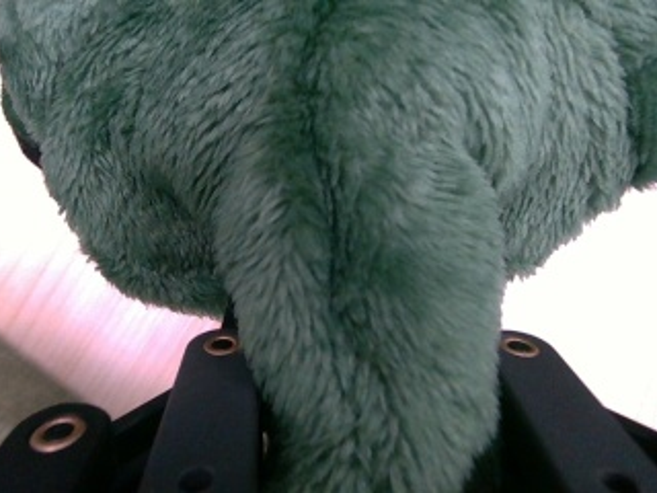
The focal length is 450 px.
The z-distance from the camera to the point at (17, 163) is 11 inches.
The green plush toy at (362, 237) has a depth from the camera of 3 inches.
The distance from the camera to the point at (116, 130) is 3 inches.
